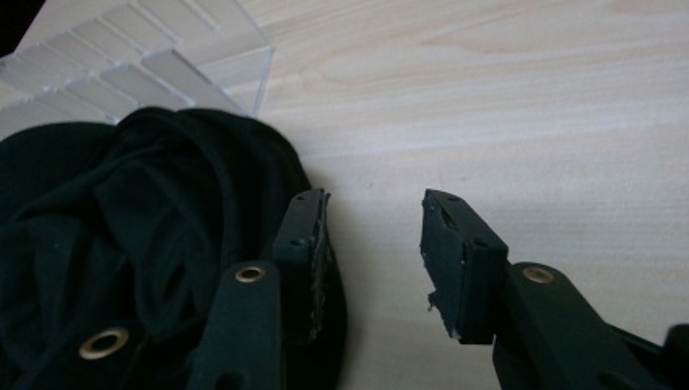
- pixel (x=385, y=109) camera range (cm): 20
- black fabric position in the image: (x=138, y=226)
